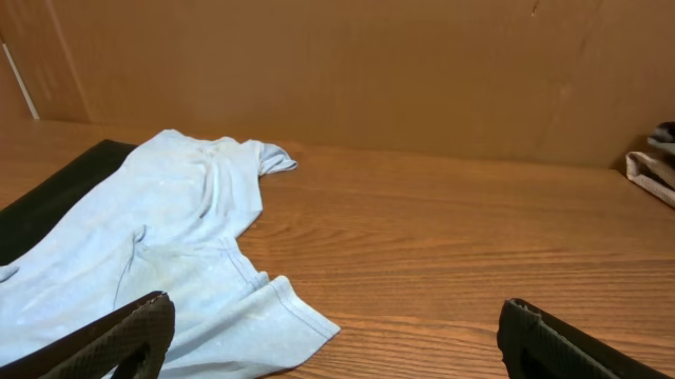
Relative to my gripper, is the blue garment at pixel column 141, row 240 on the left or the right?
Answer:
Left
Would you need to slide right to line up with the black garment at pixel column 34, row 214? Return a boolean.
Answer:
False
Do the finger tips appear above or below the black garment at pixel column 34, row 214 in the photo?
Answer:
Below
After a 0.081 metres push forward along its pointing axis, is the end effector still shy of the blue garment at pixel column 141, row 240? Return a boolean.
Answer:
True
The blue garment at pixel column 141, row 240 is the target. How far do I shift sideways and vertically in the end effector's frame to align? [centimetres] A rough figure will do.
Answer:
Left: 19 centimetres, then down: 11 centimetres
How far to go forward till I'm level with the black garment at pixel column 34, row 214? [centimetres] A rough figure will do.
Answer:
Approximately 24 centimetres
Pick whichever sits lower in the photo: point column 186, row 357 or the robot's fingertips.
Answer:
Point column 186, row 357
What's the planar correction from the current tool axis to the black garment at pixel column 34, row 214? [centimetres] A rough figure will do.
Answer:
Left: 32 centimetres, then down: 11 centimetres
